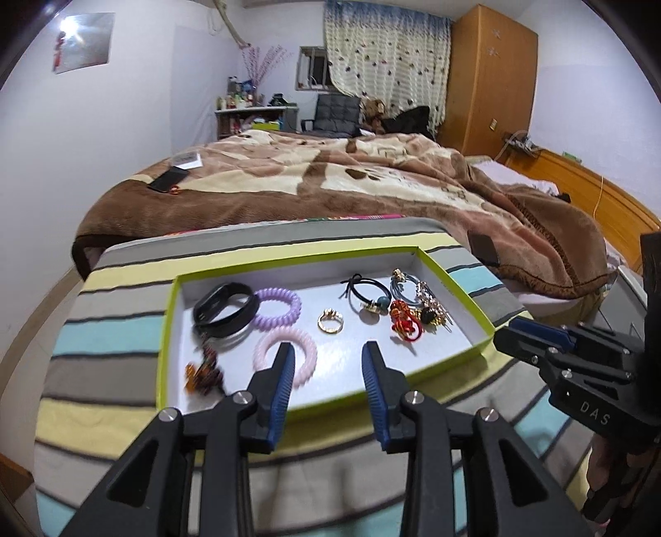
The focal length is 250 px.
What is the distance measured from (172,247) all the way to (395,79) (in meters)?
2.633

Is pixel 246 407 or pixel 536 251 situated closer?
pixel 246 407

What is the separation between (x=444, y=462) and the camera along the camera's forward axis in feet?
0.161

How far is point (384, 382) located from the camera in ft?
0.286

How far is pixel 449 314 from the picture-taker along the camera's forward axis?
256mm

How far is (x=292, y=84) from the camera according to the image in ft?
6.635

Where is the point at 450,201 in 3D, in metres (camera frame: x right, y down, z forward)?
(0.410, -0.272, 0.741)

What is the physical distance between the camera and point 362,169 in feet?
2.877

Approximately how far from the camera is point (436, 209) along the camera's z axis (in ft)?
2.143

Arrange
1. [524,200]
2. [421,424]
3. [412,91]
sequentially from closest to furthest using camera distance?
1. [421,424]
2. [524,200]
3. [412,91]

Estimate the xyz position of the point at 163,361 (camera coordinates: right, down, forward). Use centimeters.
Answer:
(-11.8, 5.7, 15.0)

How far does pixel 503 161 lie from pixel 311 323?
6.824 feet

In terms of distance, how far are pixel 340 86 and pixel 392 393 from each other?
266.6 centimetres

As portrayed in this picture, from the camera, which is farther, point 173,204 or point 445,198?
point 445,198

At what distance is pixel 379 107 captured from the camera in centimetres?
193.1

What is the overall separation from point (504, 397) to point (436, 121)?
2627 millimetres

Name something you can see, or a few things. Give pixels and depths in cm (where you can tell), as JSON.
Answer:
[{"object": "red knotted cord", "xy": [405, 326]}, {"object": "purple coil hair tie", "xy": [278, 308]}, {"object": "black hair tie", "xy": [368, 291]}, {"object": "striped cloth", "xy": [124, 331], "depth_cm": 19.3}, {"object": "brown blanket", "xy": [331, 182], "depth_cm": 75.1}, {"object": "pink coil hair tie", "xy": [304, 351]}]

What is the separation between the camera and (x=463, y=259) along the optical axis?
34.9 centimetres
